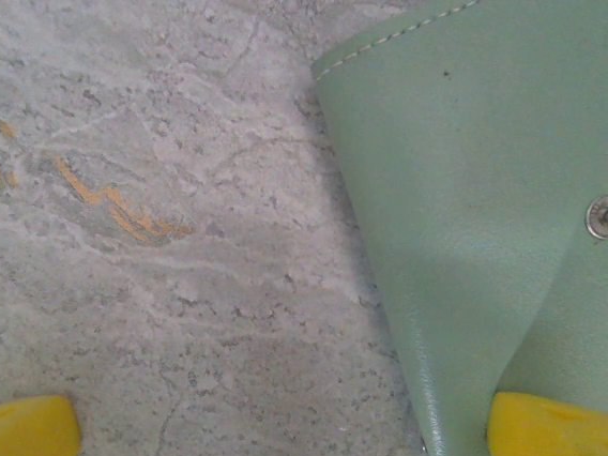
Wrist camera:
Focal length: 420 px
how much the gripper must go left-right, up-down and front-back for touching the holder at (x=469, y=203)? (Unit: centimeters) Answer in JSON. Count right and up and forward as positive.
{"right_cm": 3.7, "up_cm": 4.6, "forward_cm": 1.0}
